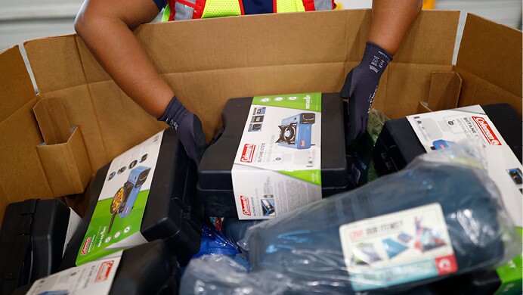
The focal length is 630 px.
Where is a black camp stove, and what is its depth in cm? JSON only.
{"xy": [288, 137], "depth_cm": 134.6}
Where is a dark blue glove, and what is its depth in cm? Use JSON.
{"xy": [363, 88], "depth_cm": 142.5}
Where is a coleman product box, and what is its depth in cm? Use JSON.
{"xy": [273, 155], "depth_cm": 129.8}
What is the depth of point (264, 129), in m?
1.389
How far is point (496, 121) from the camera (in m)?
1.317
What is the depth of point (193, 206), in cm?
142.6
